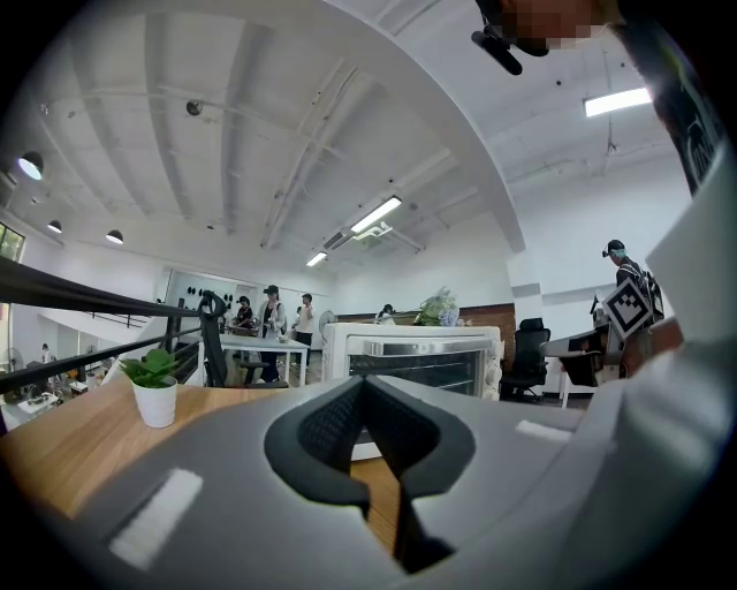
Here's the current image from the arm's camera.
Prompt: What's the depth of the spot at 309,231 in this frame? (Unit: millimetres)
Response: 4582 mm

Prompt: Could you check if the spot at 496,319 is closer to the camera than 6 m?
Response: yes

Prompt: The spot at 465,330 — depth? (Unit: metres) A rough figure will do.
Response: 0.35 m

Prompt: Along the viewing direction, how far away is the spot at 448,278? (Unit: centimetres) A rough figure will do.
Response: 327 cm

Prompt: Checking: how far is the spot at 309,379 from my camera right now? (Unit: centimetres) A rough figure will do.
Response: 331 cm

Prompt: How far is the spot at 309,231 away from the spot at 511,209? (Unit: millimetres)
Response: 4522 mm

